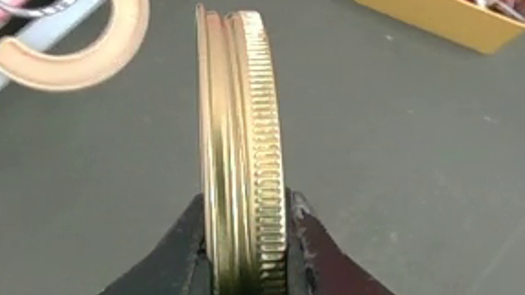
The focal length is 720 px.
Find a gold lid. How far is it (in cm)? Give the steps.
Position in the image: (238, 87)
Opposite edges: (206, 218), (284, 213)
Size in pixels = sqrt((284 - 206)^2 + (218 - 213)^2) = 78 px
Real size: about 1.2 cm
Depth = focal length * real size / size in pixels = 720 * 1.2 / 78 = 11.1 cm
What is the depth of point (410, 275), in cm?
43.6
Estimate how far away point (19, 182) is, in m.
0.410
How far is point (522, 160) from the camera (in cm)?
47.0
